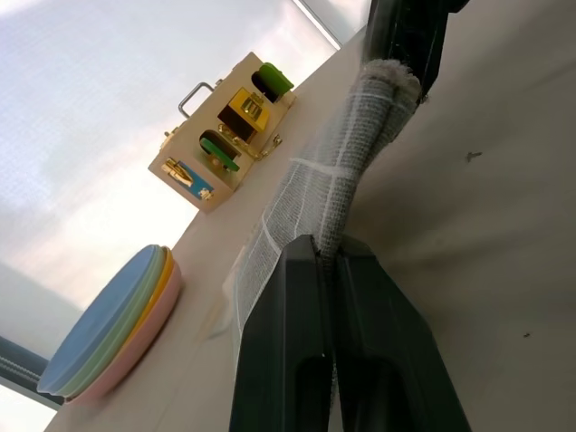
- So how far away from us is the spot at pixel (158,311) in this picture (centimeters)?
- About 37.0 cm.
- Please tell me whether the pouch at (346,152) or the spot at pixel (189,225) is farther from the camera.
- The spot at pixel (189,225).
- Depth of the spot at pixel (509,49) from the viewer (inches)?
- About 8.5 in.
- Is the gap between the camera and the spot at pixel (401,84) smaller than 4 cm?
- No.
